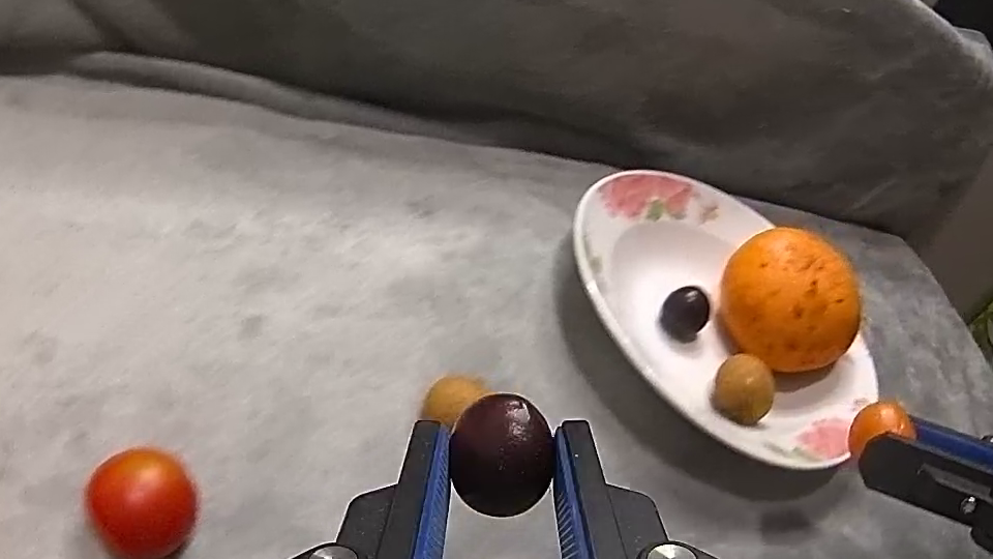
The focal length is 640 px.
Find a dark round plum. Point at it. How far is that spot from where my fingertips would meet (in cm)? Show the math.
Where the fingertips would meet: at (501, 441), depth ≈ 13.1 cm
Dark round plum: at (500, 440), depth ≈ 11.8 cm
Forward = object depth - fingertip depth = 11.8 - 13.1 = -1.3 cm
Right of the fingertips ≈ 0.0 cm
Down from the fingertips ≈ -0.4 cm
Distance = √(forward² + right² + down²) = √((-1.3)² + 0.0² + (-0.4)²) = 1.4 cm
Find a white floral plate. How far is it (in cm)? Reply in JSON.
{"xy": [649, 235], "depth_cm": 32.4}
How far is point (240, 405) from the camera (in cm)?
19.3
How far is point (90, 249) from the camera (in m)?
0.21
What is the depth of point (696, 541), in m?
0.22
